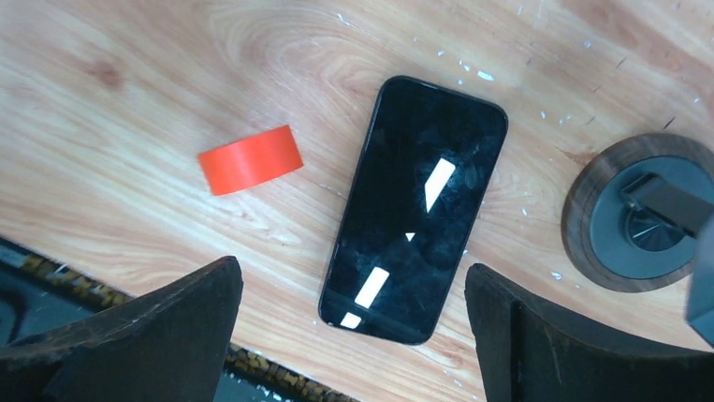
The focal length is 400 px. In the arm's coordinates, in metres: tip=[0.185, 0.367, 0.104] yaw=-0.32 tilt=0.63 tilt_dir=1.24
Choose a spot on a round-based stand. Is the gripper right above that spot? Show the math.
Round-based stand: pixel (629, 249)
Where the gripper would land: (356, 217)
Offset right in the picture: about 0.155 m
Offset up in the picture: about -0.019 m
Picture right, in the arm's axes = (cos(yaw), sin(yaw)) = (cos(-0.32), sin(-0.32)) = (0.949, -0.315)
Picture up, in the arm's axes = (-sin(yaw), cos(yaw)) = (0.315, 0.949)
Move = offset right * picture right + offset up * picture up = 0.155 * (0.949, -0.315) + (-0.019) * (0.315, 0.949) = (0.141, -0.067) m
Target = tip + move = (0.185, 0.367) + (0.141, -0.067) = (0.326, 0.300) m
Length of the move = sqrt(0.141^2 + (-0.067)^2) = 0.156 m
Lined up (within 0.02 m)? 0.156 >= 0.02, so no
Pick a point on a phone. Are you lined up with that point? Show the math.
Phone: pixel (436, 134)
Where the gripper would land: (356, 217)
Offset right in the picture: about 0.042 m
Offset up in the picture: about 0.045 m
Picture right, in the arm's axes = (cos(yaw), sin(yaw)) = (cos(-0.32), sin(-0.32)) = (0.949, -0.315)
Picture up, in the arm's axes = (-sin(yaw), cos(yaw)) = (0.315, 0.949)
Move = offset right * picture right + offset up * picture up = 0.042 * (0.949, -0.315) + 0.045 * (0.315, 0.949) = (0.054, 0.029) m
Target = tip + move = (0.185, 0.367) + (0.054, 0.029) = (0.239, 0.396) m
Length of the move = sqrt(0.054^2 + 0.029^2) = 0.061 m
Lined up (within 0.02 m)? 0.061 >= 0.02, so no
